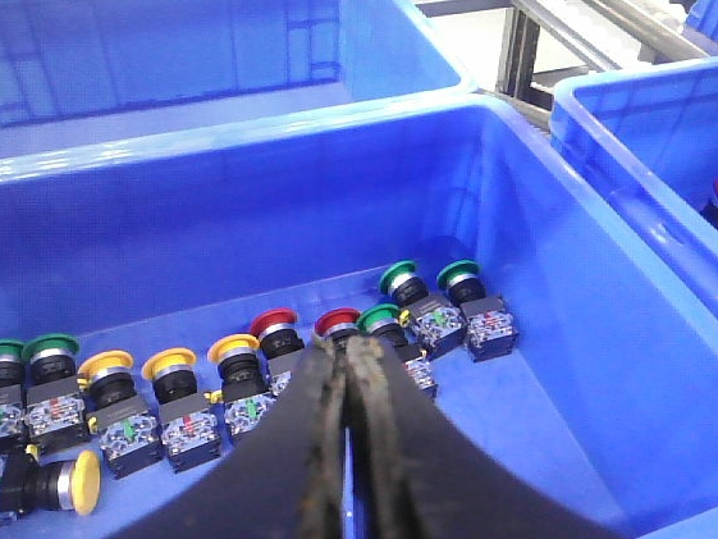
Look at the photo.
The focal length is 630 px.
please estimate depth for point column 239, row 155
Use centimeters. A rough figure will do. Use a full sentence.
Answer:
From where the picture was taken, point column 239, row 155 is about 42 centimeters away.
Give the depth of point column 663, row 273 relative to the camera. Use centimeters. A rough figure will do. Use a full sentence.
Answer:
In this image, the depth of point column 663, row 273 is roughly 35 centimeters.
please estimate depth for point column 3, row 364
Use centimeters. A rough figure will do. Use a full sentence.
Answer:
The distance between the lens and point column 3, row 364 is 43 centimeters.
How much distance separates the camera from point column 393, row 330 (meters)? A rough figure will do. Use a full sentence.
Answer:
Point column 393, row 330 has a depth from the camera of 0.48 meters.
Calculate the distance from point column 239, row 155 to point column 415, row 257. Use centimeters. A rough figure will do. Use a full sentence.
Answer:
distance from point column 239, row 155 to point column 415, row 257 is roughly 20 centimeters
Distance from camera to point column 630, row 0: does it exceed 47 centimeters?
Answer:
Yes
